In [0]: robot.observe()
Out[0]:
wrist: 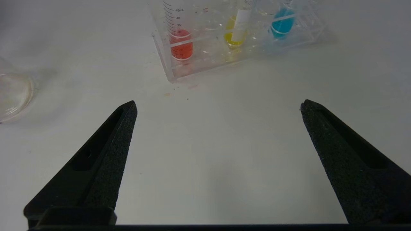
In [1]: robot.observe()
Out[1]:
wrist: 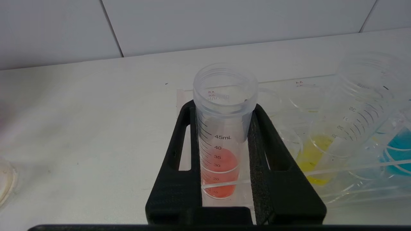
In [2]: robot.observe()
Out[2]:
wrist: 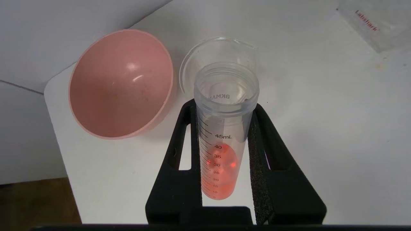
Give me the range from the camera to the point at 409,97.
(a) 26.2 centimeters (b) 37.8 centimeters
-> a
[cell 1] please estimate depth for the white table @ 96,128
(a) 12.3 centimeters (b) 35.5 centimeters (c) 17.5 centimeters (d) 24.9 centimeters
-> d
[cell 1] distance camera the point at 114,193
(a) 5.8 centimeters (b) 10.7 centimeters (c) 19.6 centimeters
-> c
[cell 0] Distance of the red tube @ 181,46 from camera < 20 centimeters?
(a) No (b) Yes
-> a
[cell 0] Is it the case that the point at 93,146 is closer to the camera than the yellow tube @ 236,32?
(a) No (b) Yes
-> b
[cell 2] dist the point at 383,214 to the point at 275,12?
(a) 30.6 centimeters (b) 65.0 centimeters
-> a
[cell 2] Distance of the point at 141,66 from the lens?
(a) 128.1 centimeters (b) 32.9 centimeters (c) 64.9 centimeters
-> b
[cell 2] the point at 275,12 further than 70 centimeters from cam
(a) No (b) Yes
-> a
